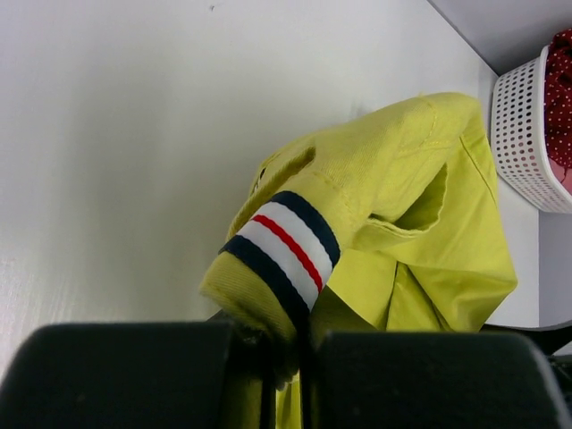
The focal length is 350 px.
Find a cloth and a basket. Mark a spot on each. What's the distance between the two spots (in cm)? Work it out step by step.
Cloth: at (559, 62), depth ≈ 54.6 cm
Basket: at (517, 121), depth ≈ 55.7 cm
Difference in the image plane ≈ 10.8 cm
Depth difference = 55.7 − 54.6 = 1.1 cm
Distance = √(difference in the image plane² + depth difference²) = √(10.8² + 1.1²) = 10.9 cm
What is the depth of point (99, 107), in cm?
22.3
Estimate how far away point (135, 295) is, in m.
0.230
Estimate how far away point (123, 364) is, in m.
0.033
